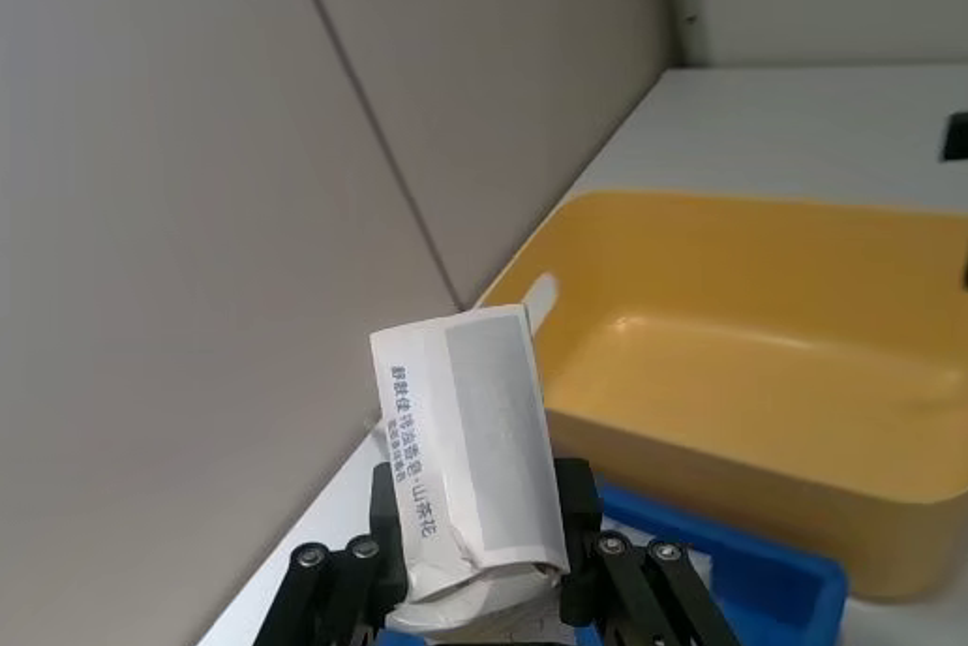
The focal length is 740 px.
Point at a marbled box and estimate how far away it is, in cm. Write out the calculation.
Position in the image: (464, 429)
Edges: (439, 318), (481, 619)
Span in pixels = √((481 - 439)² + (619 - 318)²) = 304 px
Physical span ≈ 6.4 cm
Distance = focal length · physical span / span in pixels = 740 · 6.4 / 304 = 15.6 cm
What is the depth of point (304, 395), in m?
0.568
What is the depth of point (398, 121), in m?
0.583
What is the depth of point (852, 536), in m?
0.367
